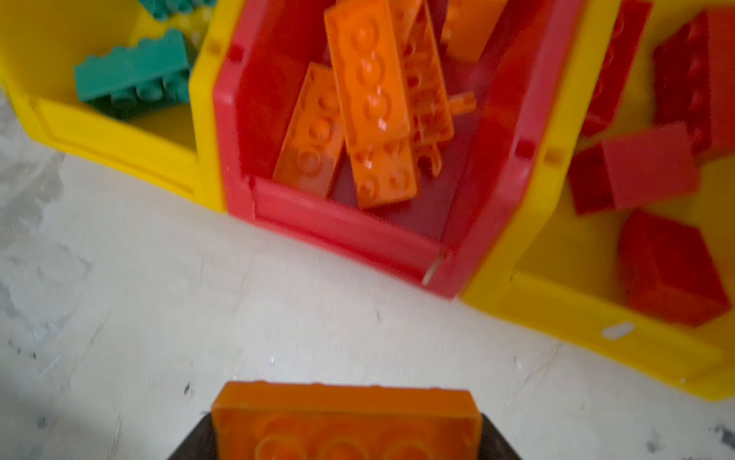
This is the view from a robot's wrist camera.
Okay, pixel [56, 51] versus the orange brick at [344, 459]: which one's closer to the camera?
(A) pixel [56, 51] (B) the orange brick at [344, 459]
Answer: (B)
